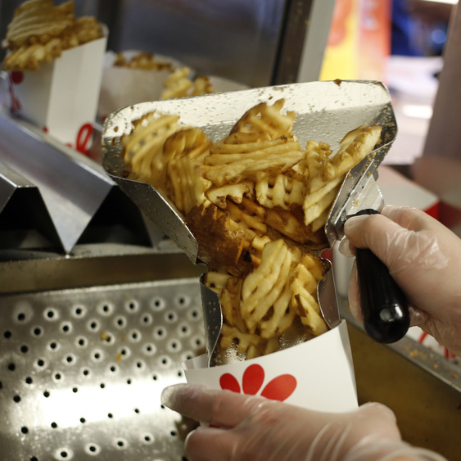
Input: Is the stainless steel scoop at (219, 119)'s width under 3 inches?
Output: nope
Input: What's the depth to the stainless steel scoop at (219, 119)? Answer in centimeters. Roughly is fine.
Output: 68 centimeters
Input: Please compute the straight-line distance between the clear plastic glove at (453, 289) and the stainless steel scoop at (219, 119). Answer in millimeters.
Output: 198 millimeters
